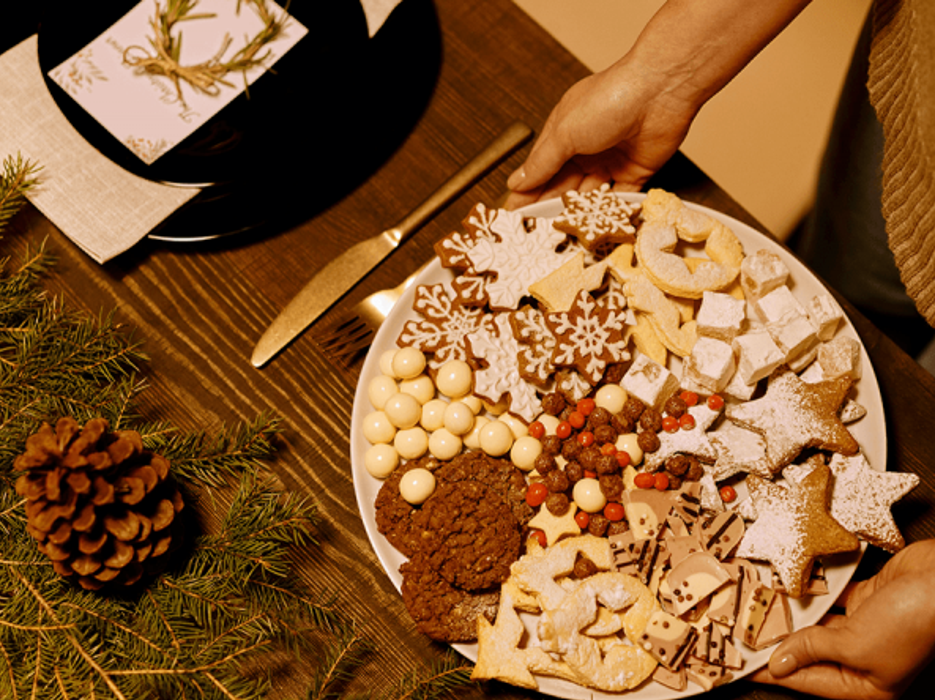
In this picture, how far from the camera is the linen napkin?
=> Approx. 0.638 metres.
Please report the distance between the lens and the point at <757, 320>.
=> Approx. 0.580 metres.
Can you estimate how far the gold butter knife at <376, 251> is from the crescent cookie at <691, 230>?
=> Approx. 0.187 metres.
